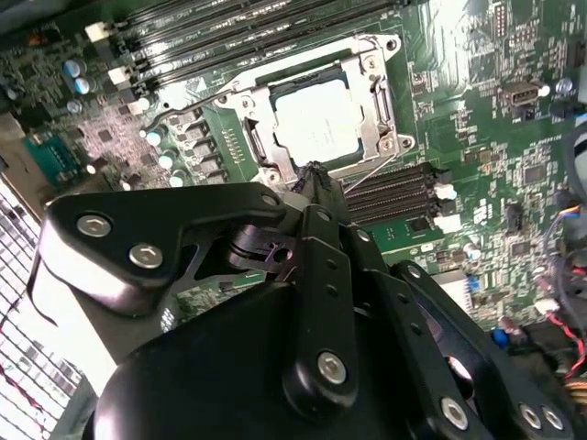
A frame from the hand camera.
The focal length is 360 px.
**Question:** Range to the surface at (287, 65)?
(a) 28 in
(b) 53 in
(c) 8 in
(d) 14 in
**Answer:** c

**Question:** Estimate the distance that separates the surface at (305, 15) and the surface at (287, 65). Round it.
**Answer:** 1 in

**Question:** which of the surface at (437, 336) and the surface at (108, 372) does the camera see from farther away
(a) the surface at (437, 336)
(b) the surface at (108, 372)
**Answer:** a

